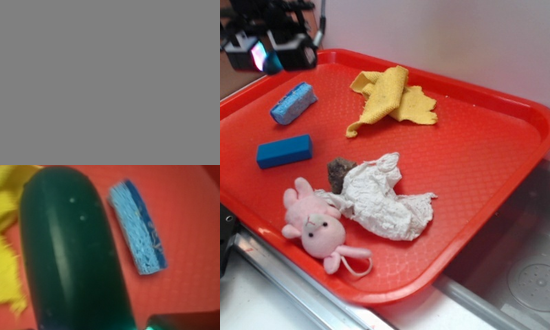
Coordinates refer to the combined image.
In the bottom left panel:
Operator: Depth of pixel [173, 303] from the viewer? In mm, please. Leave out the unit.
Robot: 157
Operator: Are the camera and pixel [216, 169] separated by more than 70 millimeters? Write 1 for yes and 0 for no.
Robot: 1
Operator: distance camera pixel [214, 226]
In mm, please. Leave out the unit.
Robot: 173
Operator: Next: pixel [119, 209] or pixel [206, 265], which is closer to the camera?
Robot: pixel [119, 209]
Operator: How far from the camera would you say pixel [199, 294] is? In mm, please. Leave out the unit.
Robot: 161
